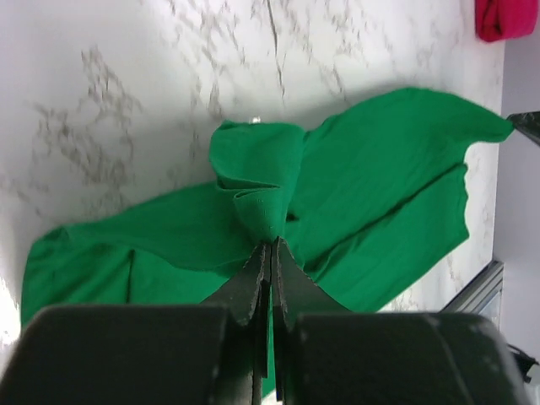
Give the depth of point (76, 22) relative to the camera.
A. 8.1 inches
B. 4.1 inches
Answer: A
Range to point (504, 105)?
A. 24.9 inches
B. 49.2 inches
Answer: A
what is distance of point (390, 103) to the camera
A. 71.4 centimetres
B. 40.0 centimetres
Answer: B
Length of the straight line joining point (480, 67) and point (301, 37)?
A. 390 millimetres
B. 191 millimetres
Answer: A
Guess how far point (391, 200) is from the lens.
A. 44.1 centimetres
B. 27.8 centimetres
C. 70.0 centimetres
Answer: A
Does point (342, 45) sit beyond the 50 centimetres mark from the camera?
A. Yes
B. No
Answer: B
